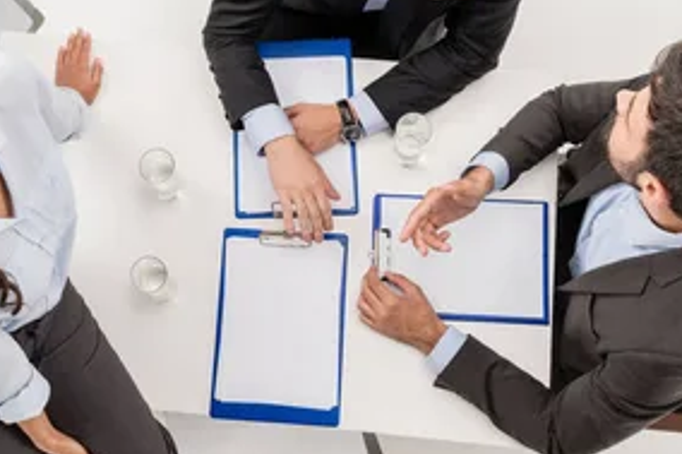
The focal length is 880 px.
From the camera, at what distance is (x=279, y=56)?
174 centimetres

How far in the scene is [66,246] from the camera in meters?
1.54

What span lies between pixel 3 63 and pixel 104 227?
34 centimetres

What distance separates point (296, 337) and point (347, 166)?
335 millimetres

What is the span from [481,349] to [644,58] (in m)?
1.41

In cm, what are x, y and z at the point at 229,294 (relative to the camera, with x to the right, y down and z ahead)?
(-20, 12, 157)

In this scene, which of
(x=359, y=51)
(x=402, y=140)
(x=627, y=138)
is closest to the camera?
(x=627, y=138)

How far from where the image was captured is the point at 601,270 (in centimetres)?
154

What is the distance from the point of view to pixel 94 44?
1.68m

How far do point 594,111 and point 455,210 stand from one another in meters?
0.31

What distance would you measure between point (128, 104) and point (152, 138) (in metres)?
0.08

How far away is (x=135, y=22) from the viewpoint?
262cm

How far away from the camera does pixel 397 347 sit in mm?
1568

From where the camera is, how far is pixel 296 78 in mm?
1729

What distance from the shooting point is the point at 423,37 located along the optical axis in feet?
6.11

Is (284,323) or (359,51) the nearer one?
(284,323)

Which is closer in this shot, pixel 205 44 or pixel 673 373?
pixel 673 373

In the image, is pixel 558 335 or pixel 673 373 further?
pixel 558 335

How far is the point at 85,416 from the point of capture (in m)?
1.65

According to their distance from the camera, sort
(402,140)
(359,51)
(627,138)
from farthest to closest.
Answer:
(359,51)
(402,140)
(627,138)

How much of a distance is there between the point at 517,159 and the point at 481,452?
108 cm

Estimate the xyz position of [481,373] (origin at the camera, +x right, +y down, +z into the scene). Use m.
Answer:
(0.23, 0.24, 1.52)

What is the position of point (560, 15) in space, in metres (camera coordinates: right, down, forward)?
(0.63, -0.62, 2.61)
